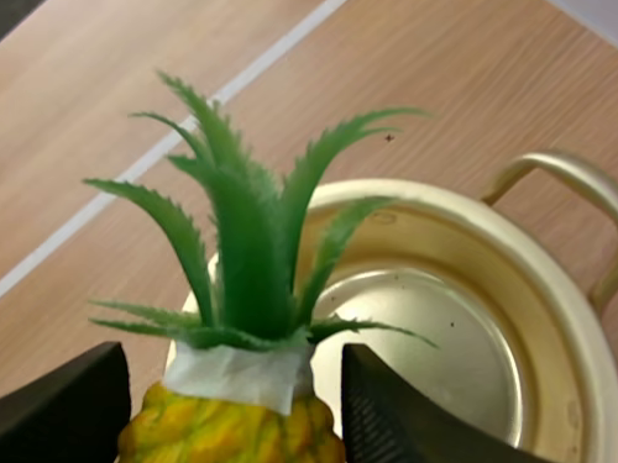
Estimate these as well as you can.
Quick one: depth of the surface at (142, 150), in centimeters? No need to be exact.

Roughly 33 cm.

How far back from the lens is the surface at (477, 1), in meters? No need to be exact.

The depth is 0.29 m.

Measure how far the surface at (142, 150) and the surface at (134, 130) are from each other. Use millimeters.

Estimated: 20 mm.

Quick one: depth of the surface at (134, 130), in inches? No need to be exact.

Maybe 13 in.

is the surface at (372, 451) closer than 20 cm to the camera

yes

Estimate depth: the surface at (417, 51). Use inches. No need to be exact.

Around 11 in.

